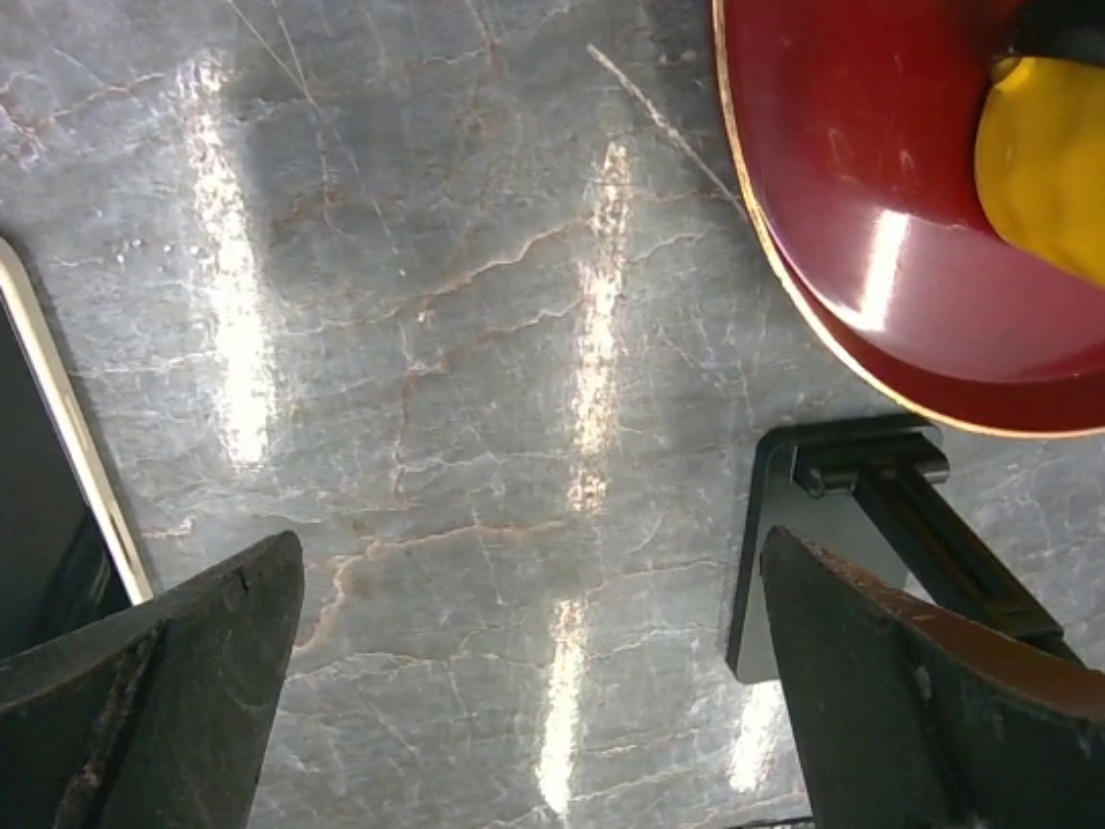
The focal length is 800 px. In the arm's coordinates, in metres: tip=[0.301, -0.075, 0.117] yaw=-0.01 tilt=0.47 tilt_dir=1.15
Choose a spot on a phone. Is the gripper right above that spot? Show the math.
Phone: pixel (5, 548)
Going straight down, the gripper lands at: (464, 354)
Offset right in the picture ≈ -0.138 m
Offset up in the picture ≈ -0.045 m
Picture right, in the arm's axes = (cos(yaw), sin(yaw)) = (cos(-0.01), sin(-0.01)) = (1.000, -0.010)
Picture up, in the arm's axes = (-sin(yaw), cos(yaw)) = (0.010, 1.000)
Move = offset right × picture right + offset up × picture up = -0.138 × (1.000, -0.010) + (-0.045) × (0.010, 1.000) = (-0.138, -0.044) m
Goal = tip + move = (0.301, -0.075) + (-0.138, -0.044) = (0.163, -0.119) m
Length of the move = √((-0.138)² + (-0.044)²) = 0.145 m
Lined up (within 0.02 m)? 0.145 ≥ 0.02, so no
